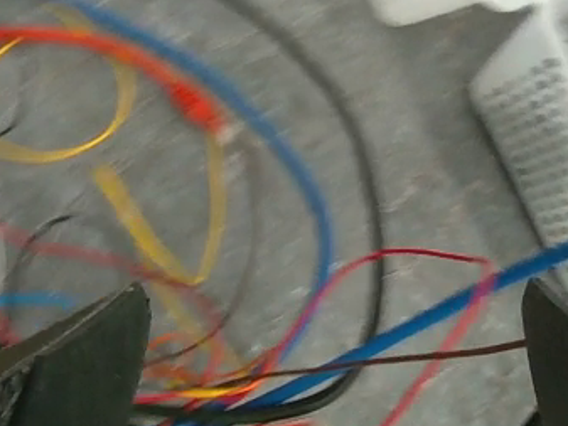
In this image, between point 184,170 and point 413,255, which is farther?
point 413,255

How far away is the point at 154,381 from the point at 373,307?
14.6 centimetres

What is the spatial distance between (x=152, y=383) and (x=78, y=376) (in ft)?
0.710

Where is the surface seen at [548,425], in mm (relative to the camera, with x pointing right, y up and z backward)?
(53, -43, -127)

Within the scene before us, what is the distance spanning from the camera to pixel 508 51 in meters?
0.459

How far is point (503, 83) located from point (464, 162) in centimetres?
6.5

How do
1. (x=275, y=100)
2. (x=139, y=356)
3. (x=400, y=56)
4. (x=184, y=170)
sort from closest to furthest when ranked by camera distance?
1. (x=139, y=356)
2. (x=184, y=170)
3. (x=275, y=100)
4. (x=400, y=56)

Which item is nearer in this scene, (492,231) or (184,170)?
(184,170)

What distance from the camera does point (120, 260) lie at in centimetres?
33.1

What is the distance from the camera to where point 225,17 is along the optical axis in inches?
16.19

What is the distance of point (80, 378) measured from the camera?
0.114 m

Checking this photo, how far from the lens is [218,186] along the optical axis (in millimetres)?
373

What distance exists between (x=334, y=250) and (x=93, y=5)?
0.633ft

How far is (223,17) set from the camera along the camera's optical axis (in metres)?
0.410

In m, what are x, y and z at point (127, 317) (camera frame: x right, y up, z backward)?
(-0.032, -0.021, -0.138)

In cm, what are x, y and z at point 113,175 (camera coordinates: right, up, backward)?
(-8.5, 1.9, -34.3)

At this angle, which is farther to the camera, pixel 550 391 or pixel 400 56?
pixel 400 56

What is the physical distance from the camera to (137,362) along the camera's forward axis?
144mm

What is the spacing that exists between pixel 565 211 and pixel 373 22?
19.8 centimetres

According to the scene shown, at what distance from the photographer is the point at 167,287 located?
0.339 meters

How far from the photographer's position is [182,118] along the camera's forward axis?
374 mm

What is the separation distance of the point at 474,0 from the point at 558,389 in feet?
1.075

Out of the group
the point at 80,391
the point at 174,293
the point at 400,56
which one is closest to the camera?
the point at 80,391
